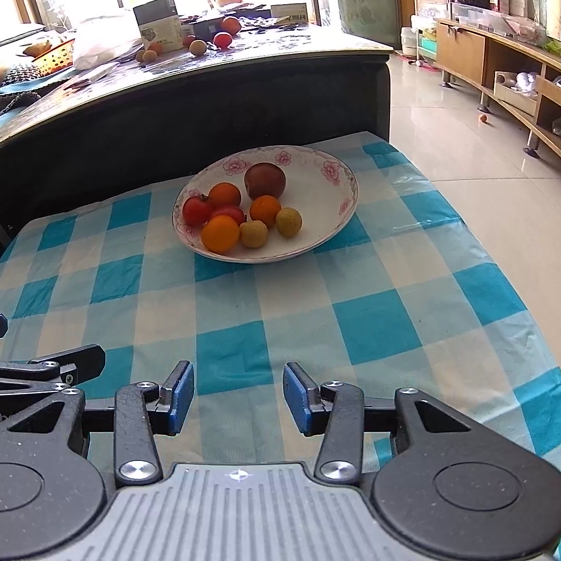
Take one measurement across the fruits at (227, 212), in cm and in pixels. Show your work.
Real span ≈ 3.0 cm
Edges: (214, 210), (245, 217)
Apparent span = √((245 - 214)² + (217 - 210)²) = 32 px
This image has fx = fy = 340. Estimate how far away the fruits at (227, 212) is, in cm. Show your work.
Distance from the camera = focal length · real span / apparent span = 340 · 3.0 / 32 = 31.9 cm
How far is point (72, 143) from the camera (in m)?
0.379
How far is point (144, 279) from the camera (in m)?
0.326
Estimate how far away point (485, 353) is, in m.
0.198
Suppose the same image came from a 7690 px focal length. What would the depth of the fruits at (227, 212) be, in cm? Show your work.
Distance from the camera = focal length · real span / apparent span = 7690 · 3.0 / 32 = 720.9 cm
